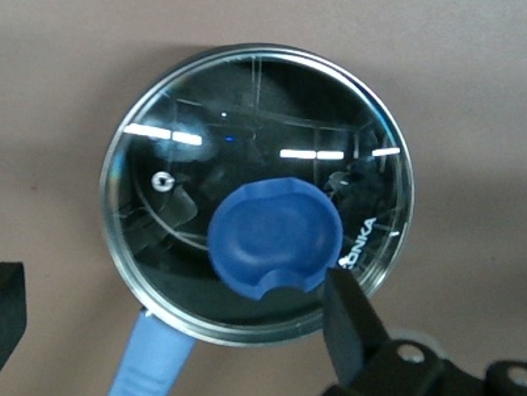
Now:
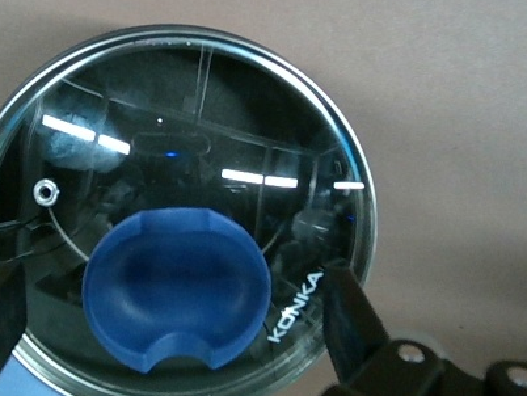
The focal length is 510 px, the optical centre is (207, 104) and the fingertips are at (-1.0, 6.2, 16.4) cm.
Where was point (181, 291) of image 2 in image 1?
[278, 238]
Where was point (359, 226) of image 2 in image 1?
[399, 182]
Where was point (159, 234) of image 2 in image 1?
[258, 199]
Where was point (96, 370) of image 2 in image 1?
[208, 313]
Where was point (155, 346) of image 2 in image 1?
[263, 281]
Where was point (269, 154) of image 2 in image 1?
[317, 133]
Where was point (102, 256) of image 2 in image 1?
[220, 219]
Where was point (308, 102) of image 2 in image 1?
[348, 90]
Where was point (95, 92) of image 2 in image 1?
[185, 101]
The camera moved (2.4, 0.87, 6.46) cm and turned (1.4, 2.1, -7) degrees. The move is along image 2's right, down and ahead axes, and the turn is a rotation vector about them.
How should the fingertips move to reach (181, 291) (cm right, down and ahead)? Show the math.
Match in image 1: (278, 238)
Lens distortion: small
With the camera's turn undone = (278, 238) rotated by (-1.4, -2.1, 7) degrees = (242, 257)
Parallax in x = 242 - 181 = 61 px
Pixels from centre = 242 - 207 = 35 px
Depth = (focal length * move right - pixels from centre * move ahead) / parallax = (510 * 2.4 - 35 * 6.46) / 61 = (1224 - 226.1) / 61 = 997.9 / 61 = 16.4 cm
Right of the camera = (x - centre x) * depth / focal length = (181 - 207) * 16.4 / 510 = -0.8 cm
Down from the camera = (y - centre y) * depth / focal length = (291 - 104) * 16.4 / 510 = 6.0 cm
Offset = (right, down, depth) - fingertips = (-0.8, 6.0, 16.4) - (-1.0, 6.2, 16.4) = (0.2, -0.2, 0.0) cm
If I closed now, would that point be between the fingertips? yes
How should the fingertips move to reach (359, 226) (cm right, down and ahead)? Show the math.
Match in image 1: (399, 182)
Lens distortion: small, but the shift is too small to rely on once the turn is undone
Estimated depth ≈ 22.7 cm
Right of the camera = (x - centre x) * depth / focal length = (359 - 207) * 22.7 / 510 = 6.8 cm
Down from the camera = (y - centre y) * depth / focal length = (226 - 104) * 22.7 / 510 = 5.4 cm
Offset = (right, down, depth) - fingertips = (6.8, 5.4, 22.7) - (-1.0, 6.2, 16.4) = (7.8, -0.8, 6.3) cm
If I closed now, would that point be between the fingertips? no
